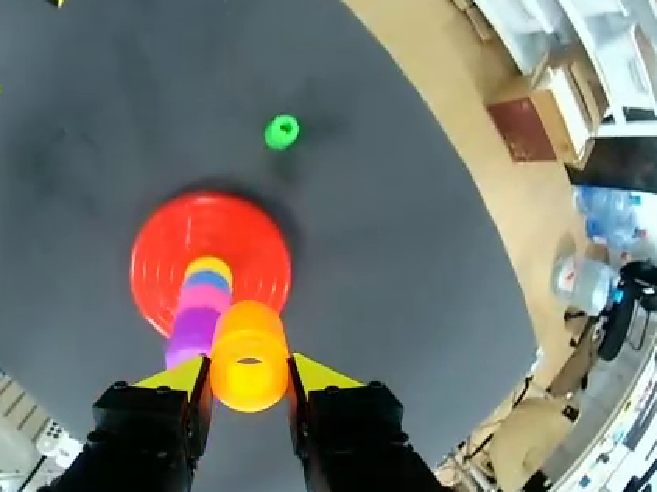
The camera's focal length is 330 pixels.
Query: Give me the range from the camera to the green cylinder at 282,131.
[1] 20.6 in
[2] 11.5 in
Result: [2]
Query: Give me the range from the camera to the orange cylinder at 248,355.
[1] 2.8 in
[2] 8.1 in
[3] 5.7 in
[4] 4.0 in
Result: [4]
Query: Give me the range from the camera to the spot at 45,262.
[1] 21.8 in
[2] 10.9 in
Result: [2]
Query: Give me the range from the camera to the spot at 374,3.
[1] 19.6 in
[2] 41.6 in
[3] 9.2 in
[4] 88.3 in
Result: [2]
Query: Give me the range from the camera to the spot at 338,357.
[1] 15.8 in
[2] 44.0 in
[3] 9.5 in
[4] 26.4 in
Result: [1]
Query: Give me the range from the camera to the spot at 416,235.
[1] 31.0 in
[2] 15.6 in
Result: [2]
